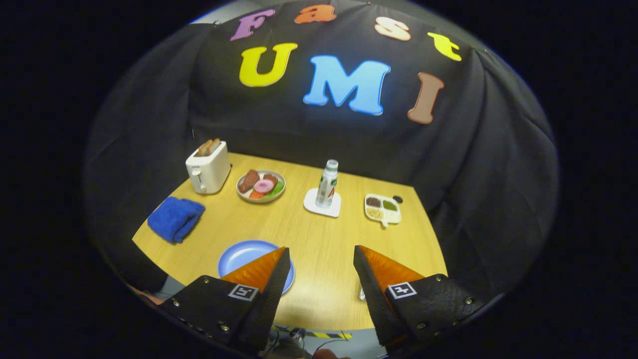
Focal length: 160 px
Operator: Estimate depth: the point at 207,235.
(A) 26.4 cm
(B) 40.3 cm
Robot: B
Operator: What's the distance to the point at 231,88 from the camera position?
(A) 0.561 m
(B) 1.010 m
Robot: A
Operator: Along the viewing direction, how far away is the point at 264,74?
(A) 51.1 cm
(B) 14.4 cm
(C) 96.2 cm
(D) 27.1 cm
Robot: A
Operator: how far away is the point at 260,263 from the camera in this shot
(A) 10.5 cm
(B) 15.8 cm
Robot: A
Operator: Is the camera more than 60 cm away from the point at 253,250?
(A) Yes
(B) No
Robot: B
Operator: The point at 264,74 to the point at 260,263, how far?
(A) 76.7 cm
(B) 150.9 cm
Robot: A
